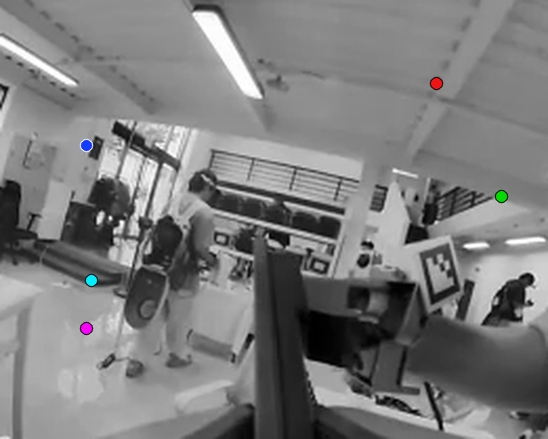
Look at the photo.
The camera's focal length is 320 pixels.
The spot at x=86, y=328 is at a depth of 2.63 meters.
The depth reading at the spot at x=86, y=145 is 4.93 meters.
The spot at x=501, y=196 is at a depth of 3.62 meters.
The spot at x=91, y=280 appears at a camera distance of 4.00 meters.
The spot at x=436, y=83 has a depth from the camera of 2.49 meters.
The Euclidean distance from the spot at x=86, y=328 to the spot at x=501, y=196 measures 5.01 meters.
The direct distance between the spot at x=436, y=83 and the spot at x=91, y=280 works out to 4.68 meters.
